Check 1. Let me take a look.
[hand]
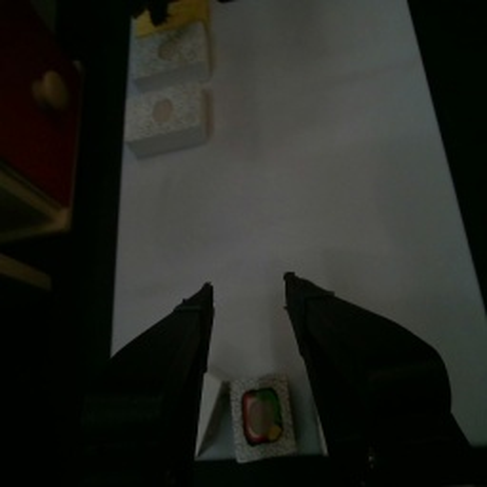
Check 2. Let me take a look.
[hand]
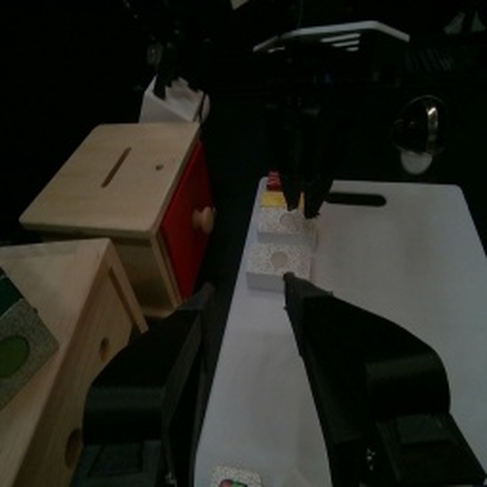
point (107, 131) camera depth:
0.384 m
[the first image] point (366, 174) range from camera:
0.249 m
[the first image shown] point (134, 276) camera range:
0.269 m
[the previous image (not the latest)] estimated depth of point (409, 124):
0.252 m
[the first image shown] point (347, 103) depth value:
0.270 m
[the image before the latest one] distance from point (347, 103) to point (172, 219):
0.179 m
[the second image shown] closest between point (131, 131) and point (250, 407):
point (250, 407)
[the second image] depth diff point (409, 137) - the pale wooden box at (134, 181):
0.111 m
